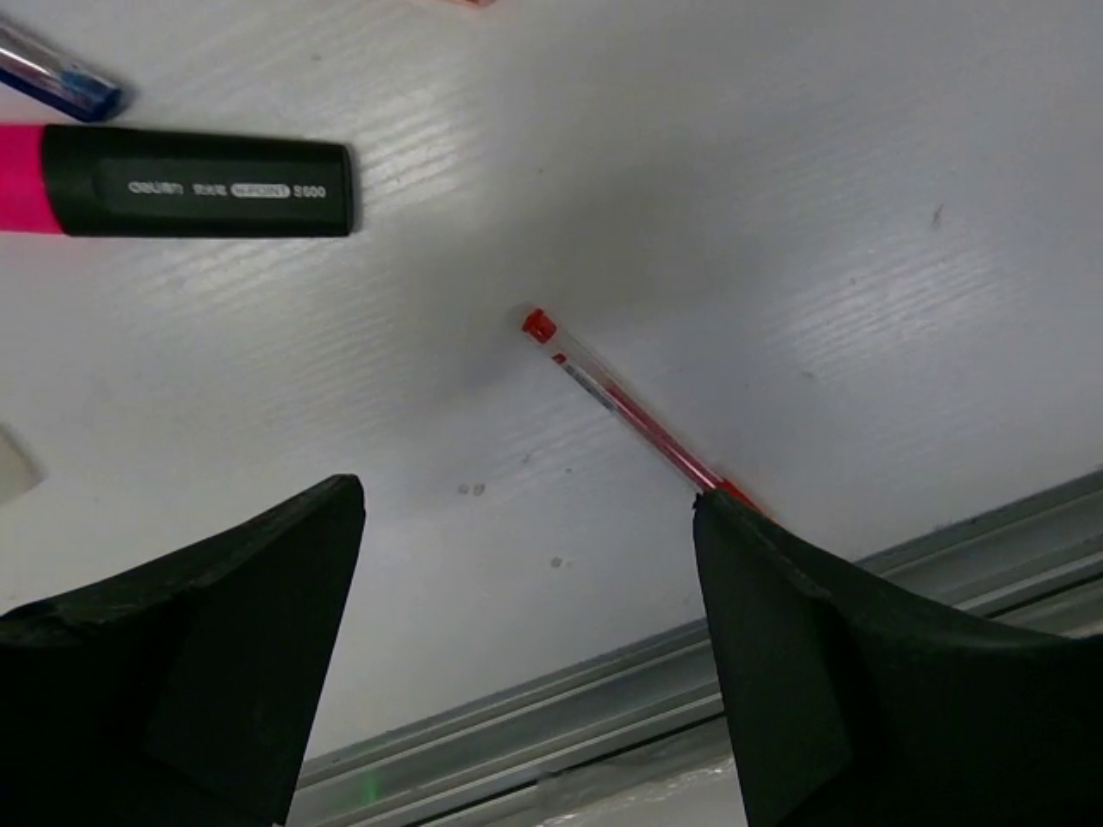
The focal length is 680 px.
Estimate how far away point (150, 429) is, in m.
0.207
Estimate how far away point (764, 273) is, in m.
0.198
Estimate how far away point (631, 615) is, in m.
0.244
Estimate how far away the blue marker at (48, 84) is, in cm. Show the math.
True size ≈ 1.2 cm
Edge pixels: (40, 100), (65, 56)
Size in pixels = √((65 − 40)² + (100 − 56)²) = 51 px
Depth = focal length × true size ÷ size in pixels = 680 × 1.2 ÷ 51 = 16.0 cm
